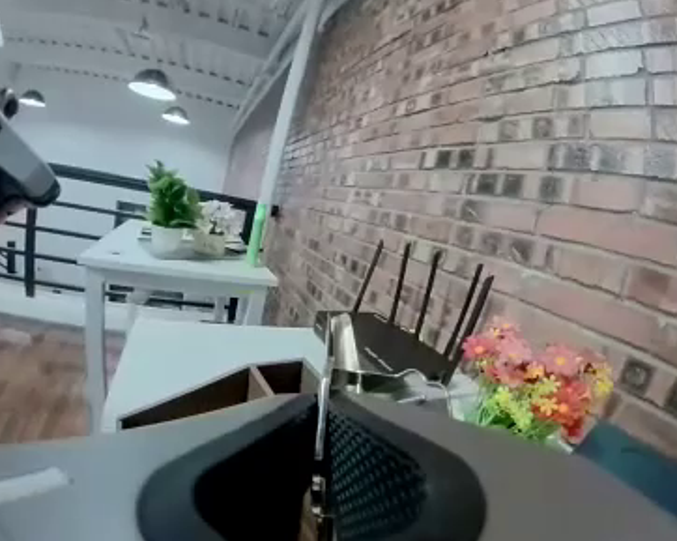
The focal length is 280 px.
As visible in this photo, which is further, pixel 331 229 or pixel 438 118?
pixel 331 229

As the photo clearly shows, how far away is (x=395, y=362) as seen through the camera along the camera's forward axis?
440 mm

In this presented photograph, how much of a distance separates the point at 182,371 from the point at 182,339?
0.282ft

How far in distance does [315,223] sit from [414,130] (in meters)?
0.647

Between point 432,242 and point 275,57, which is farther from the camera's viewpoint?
point 275,57

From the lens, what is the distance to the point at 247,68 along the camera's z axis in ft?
10.971

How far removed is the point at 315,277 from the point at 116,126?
4.527 meters

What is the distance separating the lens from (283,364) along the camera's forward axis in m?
0.243

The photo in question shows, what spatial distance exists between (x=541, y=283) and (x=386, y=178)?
0.560m

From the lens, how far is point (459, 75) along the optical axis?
611 millimetres

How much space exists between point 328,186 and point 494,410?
3.643 ft

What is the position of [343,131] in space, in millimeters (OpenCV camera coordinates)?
(23, -600, 1142)

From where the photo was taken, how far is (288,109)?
1.456m

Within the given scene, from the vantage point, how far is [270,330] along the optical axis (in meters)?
0.544

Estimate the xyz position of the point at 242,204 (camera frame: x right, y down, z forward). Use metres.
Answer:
(-0.612, -0.416, 1.702)

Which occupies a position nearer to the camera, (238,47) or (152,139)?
(238,47)

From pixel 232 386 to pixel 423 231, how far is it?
23.69 inches

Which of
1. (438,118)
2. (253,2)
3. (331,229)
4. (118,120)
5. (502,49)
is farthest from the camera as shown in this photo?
(118,120)

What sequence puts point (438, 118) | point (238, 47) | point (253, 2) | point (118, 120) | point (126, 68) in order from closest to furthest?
point (438, 118), point (253, 2), point (238, 47), point (126, 68), point (118, 120)

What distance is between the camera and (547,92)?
41.9 cm

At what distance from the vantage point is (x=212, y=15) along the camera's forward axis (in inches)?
88.01

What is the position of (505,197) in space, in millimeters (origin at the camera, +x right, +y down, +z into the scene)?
(333, -143, 505)

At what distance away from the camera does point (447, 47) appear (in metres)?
0.641
